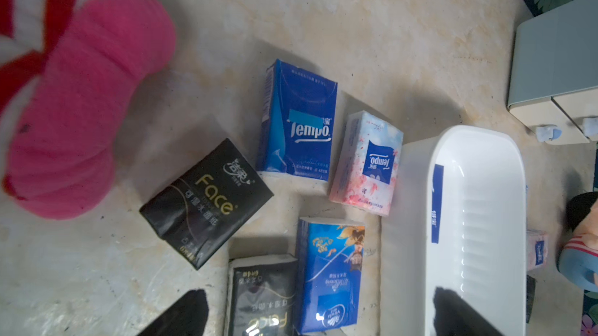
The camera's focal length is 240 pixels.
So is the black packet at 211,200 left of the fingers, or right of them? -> left
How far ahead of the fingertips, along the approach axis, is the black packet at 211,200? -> 5.8cm
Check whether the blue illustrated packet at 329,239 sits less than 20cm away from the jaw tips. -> yep
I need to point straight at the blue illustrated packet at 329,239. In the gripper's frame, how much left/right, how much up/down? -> 0.3cm right, then 4.0cm down
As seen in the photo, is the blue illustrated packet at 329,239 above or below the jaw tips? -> above
